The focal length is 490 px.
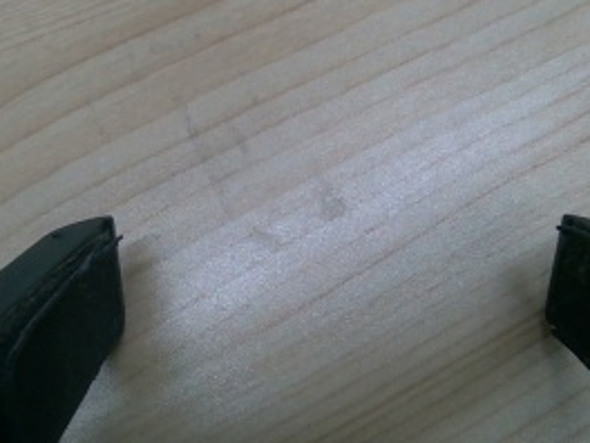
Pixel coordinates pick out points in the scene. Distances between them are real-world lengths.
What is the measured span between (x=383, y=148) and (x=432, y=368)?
48mm

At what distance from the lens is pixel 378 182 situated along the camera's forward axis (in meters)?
0.108

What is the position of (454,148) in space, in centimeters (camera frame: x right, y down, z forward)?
(3.6, -1.7, 11.1)

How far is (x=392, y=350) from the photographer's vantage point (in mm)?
99

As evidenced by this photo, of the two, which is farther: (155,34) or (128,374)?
(155,34)

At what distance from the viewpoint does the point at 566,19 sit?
121 mm

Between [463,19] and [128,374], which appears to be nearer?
[128,374]

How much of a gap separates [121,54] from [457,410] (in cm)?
10.8

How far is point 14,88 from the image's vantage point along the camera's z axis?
0.366ft

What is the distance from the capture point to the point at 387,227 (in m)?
0.105

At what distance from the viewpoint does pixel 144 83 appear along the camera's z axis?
0.370ft

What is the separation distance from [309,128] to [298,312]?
0.136 feet

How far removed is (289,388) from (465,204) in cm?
5.4

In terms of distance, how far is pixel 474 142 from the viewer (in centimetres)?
11.1

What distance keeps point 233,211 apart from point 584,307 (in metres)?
0.068

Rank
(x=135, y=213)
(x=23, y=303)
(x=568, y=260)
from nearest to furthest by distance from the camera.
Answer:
(x=23, y=303) → (x=568, y=260) → (x=135, y=213)

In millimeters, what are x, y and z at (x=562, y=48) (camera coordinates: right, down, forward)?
(65, -43, 119)

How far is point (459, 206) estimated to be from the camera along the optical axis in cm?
10.7

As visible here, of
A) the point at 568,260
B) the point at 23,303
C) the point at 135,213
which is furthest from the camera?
the point at 135,213

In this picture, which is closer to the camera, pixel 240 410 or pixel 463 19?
pixel 240 410

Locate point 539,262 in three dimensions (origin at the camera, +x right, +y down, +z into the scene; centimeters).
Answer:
(5.2, 0.9, 10.4)

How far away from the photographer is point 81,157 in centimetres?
10.7

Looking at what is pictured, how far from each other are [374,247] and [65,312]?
0.202 ft
